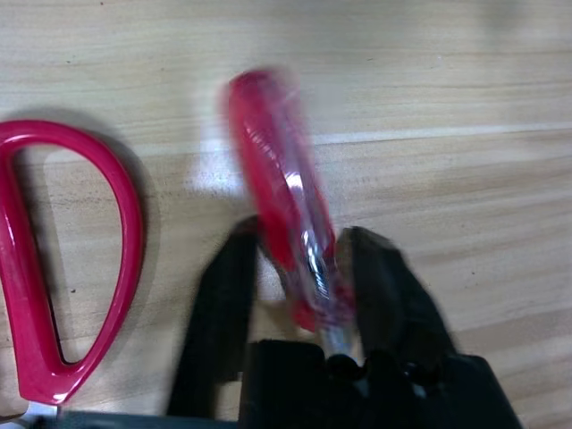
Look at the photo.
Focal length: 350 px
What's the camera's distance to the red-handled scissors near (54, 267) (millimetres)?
114 millimeters.

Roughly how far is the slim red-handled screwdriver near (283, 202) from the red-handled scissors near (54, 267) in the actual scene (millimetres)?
77 millimeters.

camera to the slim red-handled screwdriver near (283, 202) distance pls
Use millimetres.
111 millimeters.

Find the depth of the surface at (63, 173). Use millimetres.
116 millimeters.

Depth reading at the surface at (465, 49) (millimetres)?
135 millimeters.

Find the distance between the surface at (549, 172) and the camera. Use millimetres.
135 millimeters.

